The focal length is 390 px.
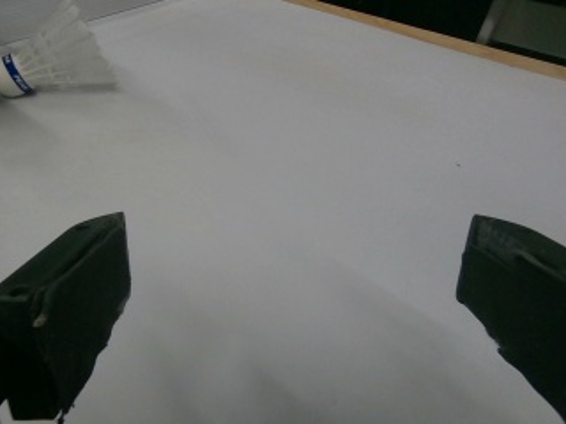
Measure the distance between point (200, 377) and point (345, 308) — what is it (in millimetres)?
65

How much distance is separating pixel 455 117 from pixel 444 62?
0.309 ft

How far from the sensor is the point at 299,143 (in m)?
0.25

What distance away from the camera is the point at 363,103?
290mm

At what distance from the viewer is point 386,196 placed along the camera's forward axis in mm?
218

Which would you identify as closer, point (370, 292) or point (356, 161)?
point (370, 292)

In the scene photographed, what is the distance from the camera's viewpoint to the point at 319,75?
0.32 meters

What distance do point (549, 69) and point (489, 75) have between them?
0.185 ft

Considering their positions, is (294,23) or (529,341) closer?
(529,341)

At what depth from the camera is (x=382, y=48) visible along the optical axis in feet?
1.20

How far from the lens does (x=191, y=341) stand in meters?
0.15

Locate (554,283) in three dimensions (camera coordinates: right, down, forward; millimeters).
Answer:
(47, 12, 70)

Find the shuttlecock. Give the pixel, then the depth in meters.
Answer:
[52, 57], 0.256 meters

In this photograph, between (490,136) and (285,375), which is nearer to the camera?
(285,375)

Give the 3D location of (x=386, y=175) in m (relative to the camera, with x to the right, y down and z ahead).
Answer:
(0.060, -0.021, 0.231)

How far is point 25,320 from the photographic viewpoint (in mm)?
55

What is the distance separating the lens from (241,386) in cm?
13.8

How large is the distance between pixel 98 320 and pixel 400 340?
12.2 cm
